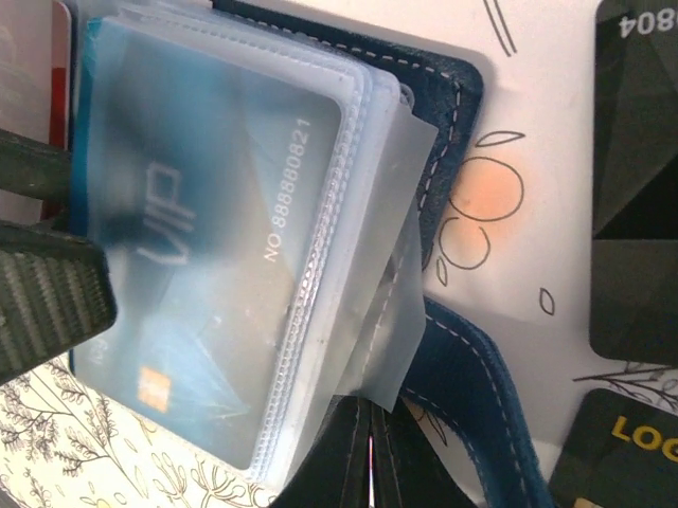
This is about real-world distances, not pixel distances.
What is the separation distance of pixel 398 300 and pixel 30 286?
5.9 cm

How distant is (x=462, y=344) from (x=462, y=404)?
12 millimetres

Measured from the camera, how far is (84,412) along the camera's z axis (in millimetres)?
158

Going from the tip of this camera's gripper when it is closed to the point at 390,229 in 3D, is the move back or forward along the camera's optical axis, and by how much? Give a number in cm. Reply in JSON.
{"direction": "back", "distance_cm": 1.8}

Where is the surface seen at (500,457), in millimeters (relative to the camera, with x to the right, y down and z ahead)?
(29, 36, 79)

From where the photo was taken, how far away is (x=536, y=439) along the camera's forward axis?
0.08 meters

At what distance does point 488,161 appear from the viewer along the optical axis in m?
0.07

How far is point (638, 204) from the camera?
0.06 metres

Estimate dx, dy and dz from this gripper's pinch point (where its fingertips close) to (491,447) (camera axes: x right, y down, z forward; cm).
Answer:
(1.9, 0.0, -1.5)

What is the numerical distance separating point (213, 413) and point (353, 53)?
0.08 metres

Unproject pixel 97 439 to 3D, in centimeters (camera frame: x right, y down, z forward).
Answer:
(-8.1, 6.3, 15.8)

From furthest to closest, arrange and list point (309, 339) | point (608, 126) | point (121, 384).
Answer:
point (121, 384), point (309, 339), point (608, 126)

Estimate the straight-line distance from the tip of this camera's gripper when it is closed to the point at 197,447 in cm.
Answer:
4.4

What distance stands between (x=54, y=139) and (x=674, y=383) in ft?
0.44

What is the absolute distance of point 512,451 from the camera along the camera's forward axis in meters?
0.08

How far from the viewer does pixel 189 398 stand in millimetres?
104

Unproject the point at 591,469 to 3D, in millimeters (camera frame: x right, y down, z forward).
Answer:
(44, 38, 76)

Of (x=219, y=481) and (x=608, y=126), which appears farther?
(x=219, y=481)

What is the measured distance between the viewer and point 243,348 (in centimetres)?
9.2

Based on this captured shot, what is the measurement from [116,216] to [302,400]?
54mm

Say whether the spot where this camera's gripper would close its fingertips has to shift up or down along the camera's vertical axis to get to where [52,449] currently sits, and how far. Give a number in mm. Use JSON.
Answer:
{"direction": "down", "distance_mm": 39}

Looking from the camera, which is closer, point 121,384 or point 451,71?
point 451,71

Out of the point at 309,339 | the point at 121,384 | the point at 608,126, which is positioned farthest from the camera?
the point at 121,384

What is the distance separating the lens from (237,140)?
8.0 centimetres

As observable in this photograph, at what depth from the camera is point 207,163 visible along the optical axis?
0.276 feet

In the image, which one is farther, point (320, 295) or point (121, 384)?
point (121, 384)
